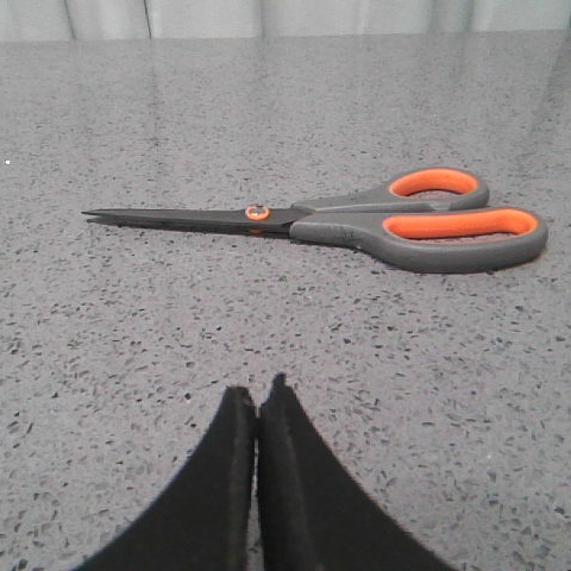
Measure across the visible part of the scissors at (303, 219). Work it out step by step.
Actual size ~ 19.5 cm
Endpoints: (94, 219), (541, 219)
Apparent size = 541 - 94 = 447 px
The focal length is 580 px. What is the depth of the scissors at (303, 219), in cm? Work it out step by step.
Distance from the camera = focal length * actual size / apparent size = 580 * 19.5 / 447 = 25.3 cm
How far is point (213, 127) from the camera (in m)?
0.365
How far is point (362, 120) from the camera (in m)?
0.371
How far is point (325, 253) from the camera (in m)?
0.247
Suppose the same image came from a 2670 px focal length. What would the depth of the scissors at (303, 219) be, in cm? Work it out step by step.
Distance from the camera = focal length * actual size / apparent size = 2670 * 19.5 / 447 = 116.5 cm
